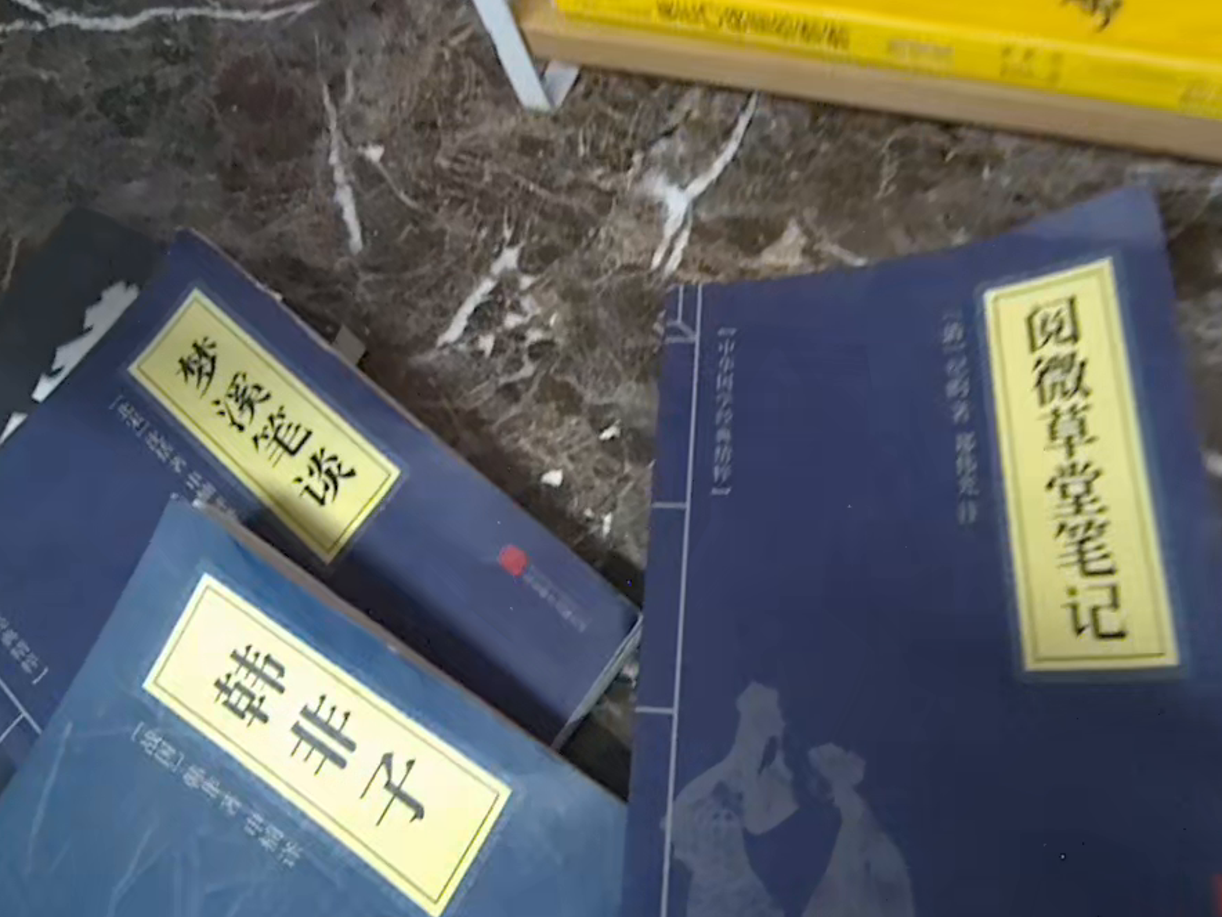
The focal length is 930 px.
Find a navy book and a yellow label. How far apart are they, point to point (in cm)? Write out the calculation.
Navy book: at (270, 791), depth ~ 22.1 cm
Yellow label: at (408, 804), depth ~ 21.6 cm
Offset across the image ~ 3.4 cm
Depth offset = 22.1 - 21.6 = 0.5 cm
Distance = sqrt(offset across the image**2 + depth offset**2) = sqrt(3.4**2 + 0.5**2) = 3.4 cm
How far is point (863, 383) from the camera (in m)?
0.24
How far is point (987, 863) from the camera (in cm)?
18.8
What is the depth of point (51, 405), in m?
0.28
